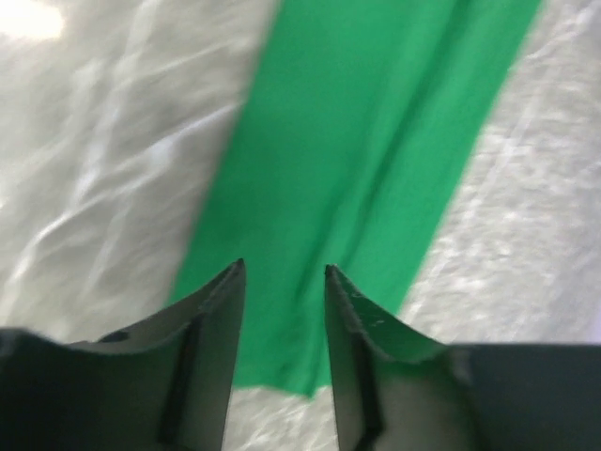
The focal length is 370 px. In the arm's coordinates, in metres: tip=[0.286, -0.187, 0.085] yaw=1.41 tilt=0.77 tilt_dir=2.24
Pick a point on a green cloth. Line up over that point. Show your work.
Green cloth: pixel (374, 91)
Where the gripper would land: (219, 222)
Offset right in the picture ≈ 0.098 m
Offset up in the picture ≈ 0.071 m
Picture right, in the arm's axes = (cos(yaw), sin(yaw)) = (cos(1.41), sin(1.41)) = (0.160, 0.987)
Picture up, in the arm's axes = (-sin(yaw), cos(yaw)) = (-0.987, 0.160)
Move = offset right * picture right + offset up * picture up = 0.098 * (0.160, 0.987) + 0.071 * (-0.987, 0.160) = (-0.054, 0.108) m
New position = tip + move = (0.286, -0.187) + (-0.054, 0.108) = (0.232, -0.079) m
Length of the move = sqrt((-0.054)^2 + 0.108^2) = 0.121 m
Already lined up (within 0.02 m)? 0.121 >= 0.02, so no
